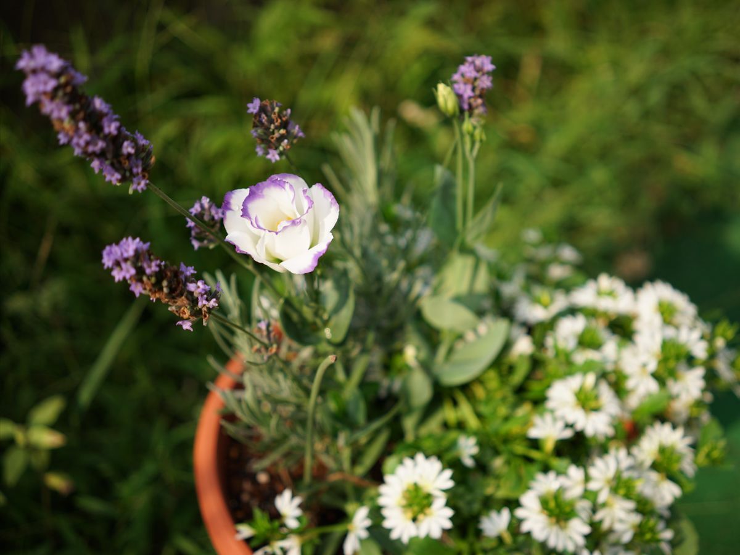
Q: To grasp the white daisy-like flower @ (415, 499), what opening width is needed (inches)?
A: 1.5 in
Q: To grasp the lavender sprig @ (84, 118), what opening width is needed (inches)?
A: 0.9 in
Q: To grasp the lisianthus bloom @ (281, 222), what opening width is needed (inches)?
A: 1.8 in
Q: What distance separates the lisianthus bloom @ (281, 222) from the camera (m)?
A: 0.400 m
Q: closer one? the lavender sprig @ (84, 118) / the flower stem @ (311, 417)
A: The lavender sprig
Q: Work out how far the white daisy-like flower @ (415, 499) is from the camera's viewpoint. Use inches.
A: 18.2 in
